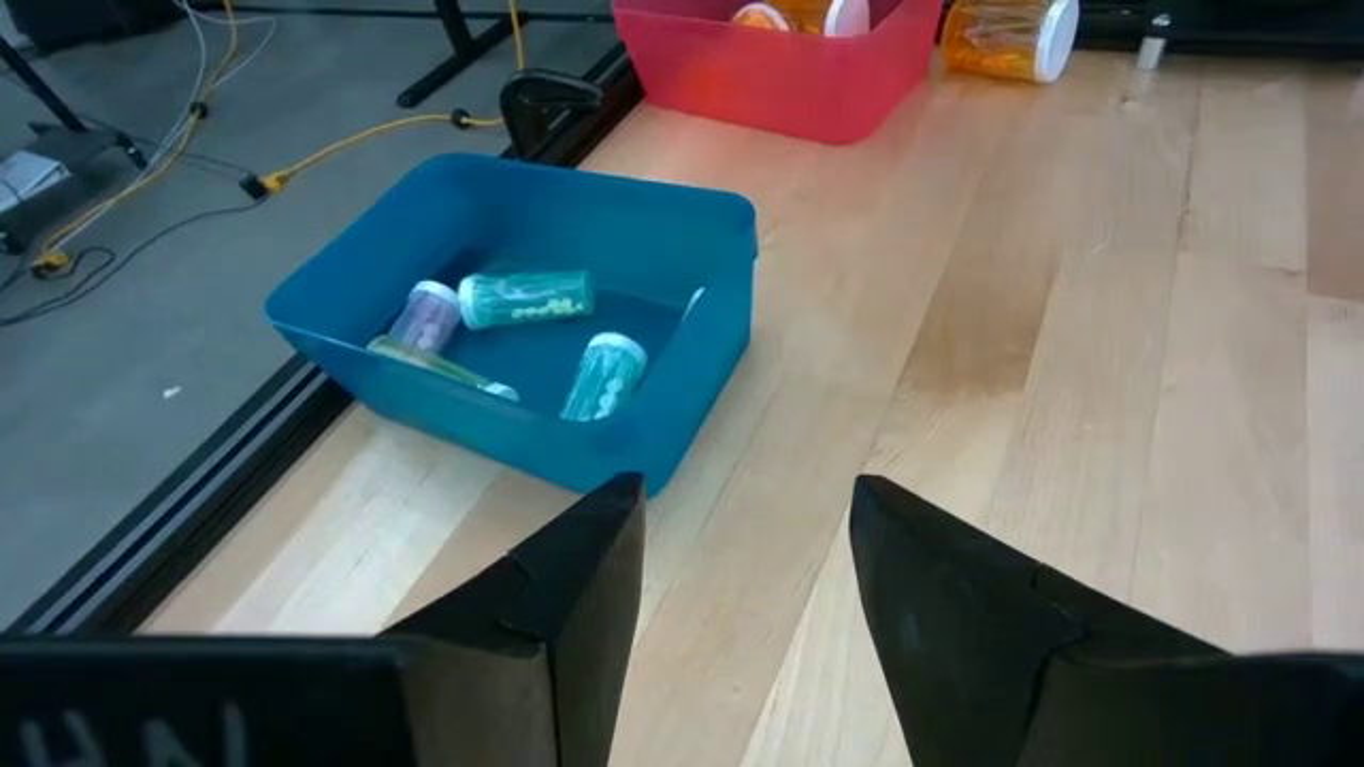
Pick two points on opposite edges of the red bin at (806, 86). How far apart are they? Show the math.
True span ≈ 18.9 cm
Opposite edges: (638, 72), (926, 72)
Span in pixels = 926 - 638 = 288 px
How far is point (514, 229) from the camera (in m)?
0.360
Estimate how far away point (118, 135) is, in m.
2.778
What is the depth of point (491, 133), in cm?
240.4
